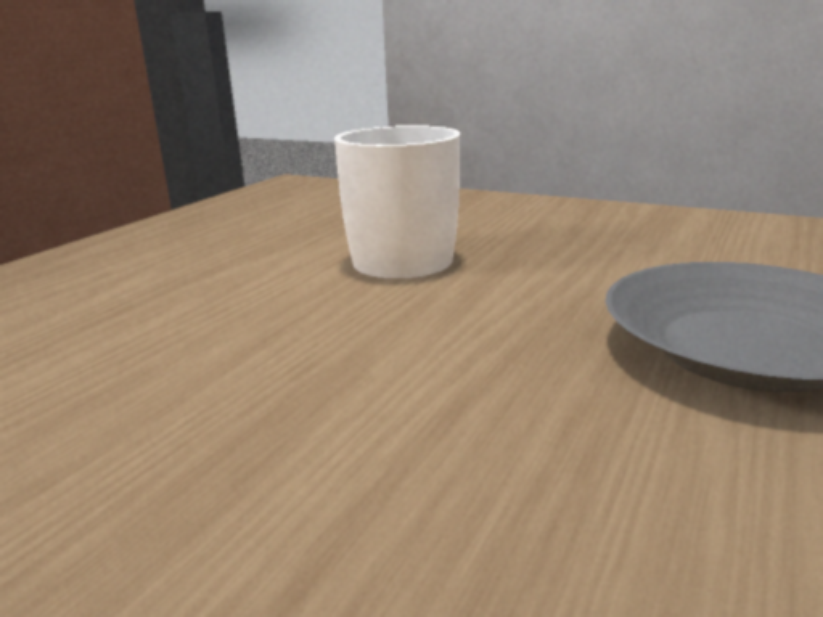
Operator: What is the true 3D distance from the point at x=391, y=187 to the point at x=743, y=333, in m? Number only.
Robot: 0.227
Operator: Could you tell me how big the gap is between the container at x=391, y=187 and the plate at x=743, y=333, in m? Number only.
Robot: 0.130
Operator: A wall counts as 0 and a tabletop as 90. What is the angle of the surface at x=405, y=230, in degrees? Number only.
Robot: 5
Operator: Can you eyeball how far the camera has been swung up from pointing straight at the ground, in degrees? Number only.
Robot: 67
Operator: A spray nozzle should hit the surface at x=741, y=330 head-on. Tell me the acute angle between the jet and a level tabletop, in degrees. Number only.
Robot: 90
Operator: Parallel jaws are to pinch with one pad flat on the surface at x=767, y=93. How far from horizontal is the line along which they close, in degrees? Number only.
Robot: 0
